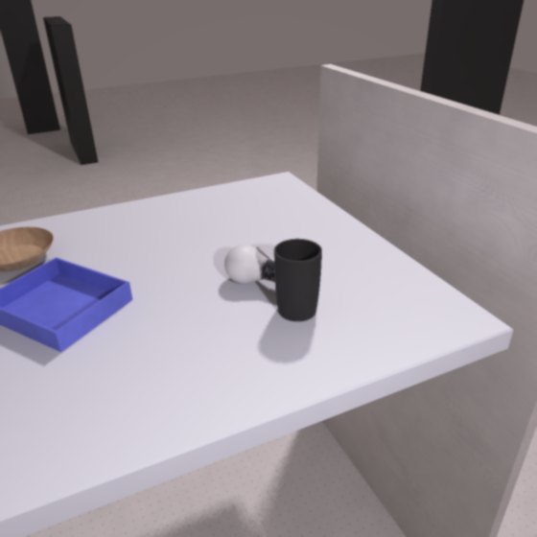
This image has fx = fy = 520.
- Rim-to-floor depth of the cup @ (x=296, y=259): 7.2 centimetres
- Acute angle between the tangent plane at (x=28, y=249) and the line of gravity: 89°
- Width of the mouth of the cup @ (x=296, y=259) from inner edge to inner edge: 4.7 centimetres
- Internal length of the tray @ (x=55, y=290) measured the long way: 11.9 centimetres
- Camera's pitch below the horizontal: 31°
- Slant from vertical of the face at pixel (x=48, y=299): 90°
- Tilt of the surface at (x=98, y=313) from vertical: 0°
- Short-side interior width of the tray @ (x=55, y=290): 10.3 centimetres
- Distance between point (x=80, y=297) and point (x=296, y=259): 26.5 centimetres
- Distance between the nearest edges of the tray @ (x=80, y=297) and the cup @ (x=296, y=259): 17.3 centimetres
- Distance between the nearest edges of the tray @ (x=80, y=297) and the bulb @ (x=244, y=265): 11.4 centimetres
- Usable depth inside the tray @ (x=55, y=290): 2.3 centimetres
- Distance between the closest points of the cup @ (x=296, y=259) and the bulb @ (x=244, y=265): 1.1 centimetres
